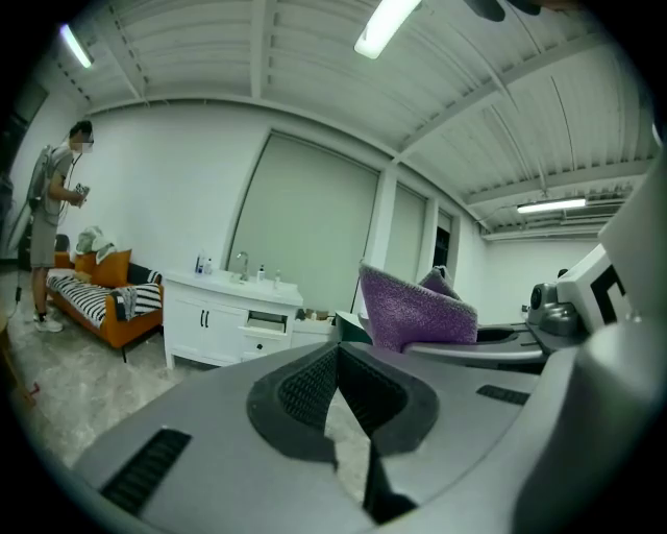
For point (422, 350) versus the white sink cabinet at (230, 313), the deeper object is the white sink cabinet at (230, 313).
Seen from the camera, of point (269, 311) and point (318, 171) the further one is point (318, 171).
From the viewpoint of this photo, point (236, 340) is 0.9 meters away.
